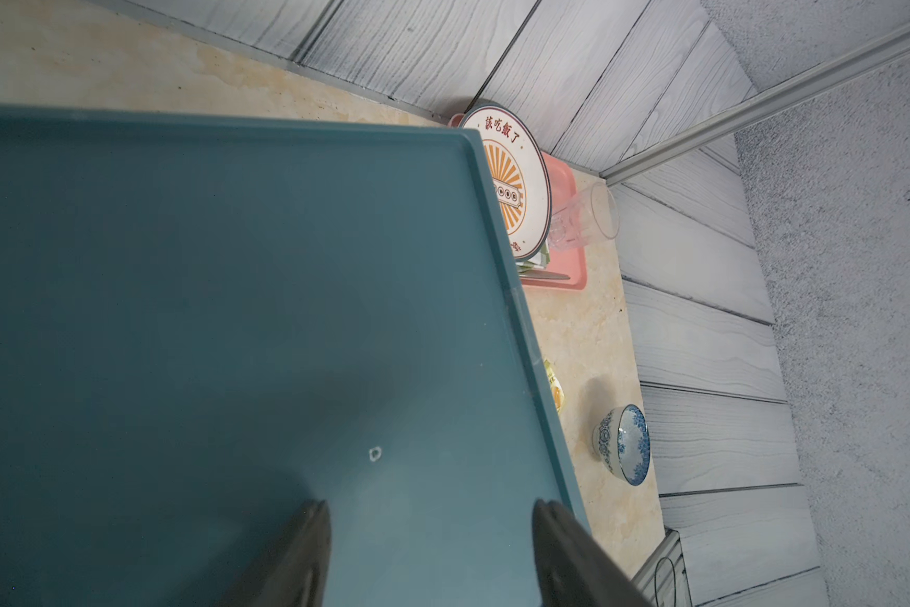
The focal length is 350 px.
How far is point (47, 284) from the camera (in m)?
0.08
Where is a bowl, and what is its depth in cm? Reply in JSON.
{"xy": [623, 429], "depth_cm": 57.9}
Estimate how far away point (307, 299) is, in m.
0.11
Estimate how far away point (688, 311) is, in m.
0.69
